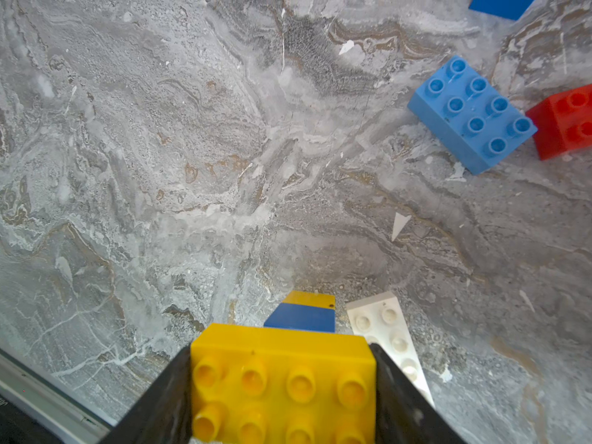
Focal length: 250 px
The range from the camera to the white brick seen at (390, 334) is 15.5 centimetres.
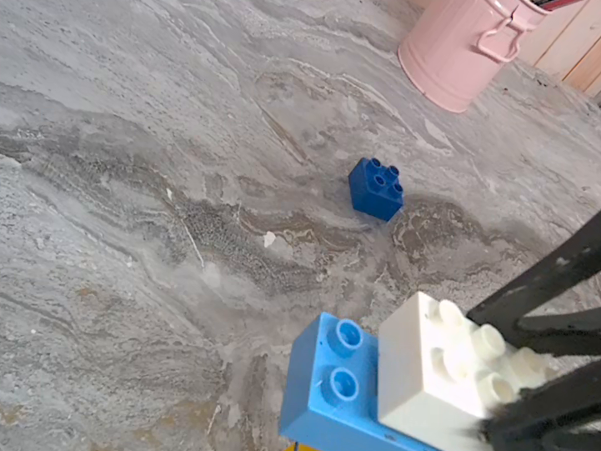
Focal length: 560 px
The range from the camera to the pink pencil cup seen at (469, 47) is 51.1 centimetres.
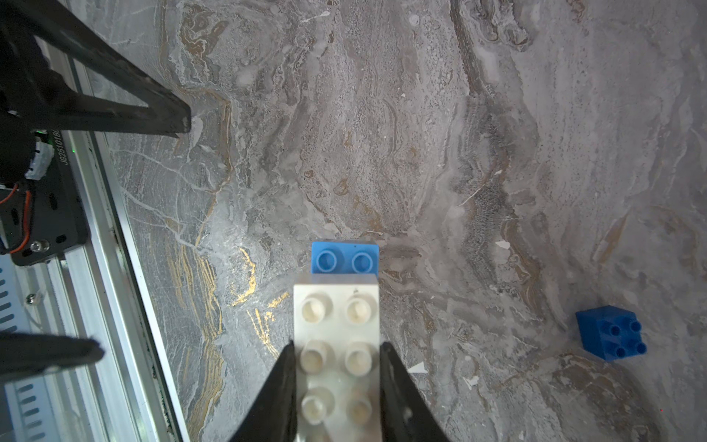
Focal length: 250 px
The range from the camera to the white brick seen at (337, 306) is 9.2 centimetres.
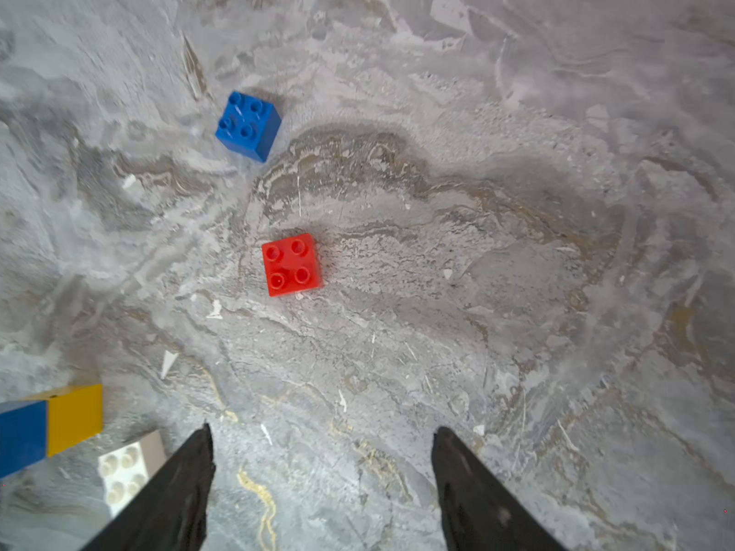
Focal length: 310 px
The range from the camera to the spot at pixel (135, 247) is 21.1 centimetres.
